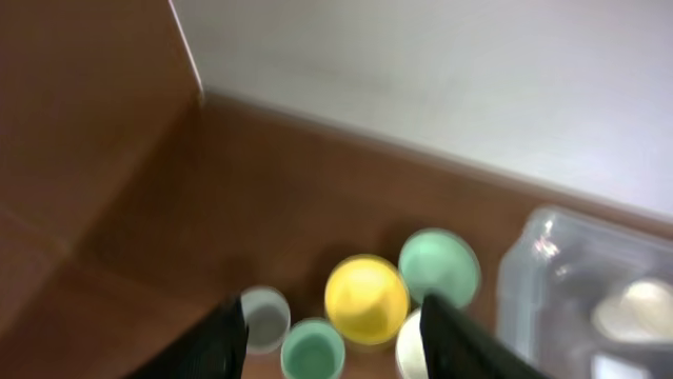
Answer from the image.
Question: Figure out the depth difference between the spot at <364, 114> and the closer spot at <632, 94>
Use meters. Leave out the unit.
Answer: 0.199

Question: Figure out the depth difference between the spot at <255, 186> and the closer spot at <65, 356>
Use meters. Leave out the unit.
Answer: 0.162

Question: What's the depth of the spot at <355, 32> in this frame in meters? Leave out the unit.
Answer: 0.539

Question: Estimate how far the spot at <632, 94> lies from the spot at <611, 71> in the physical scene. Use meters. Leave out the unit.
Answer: 0.051

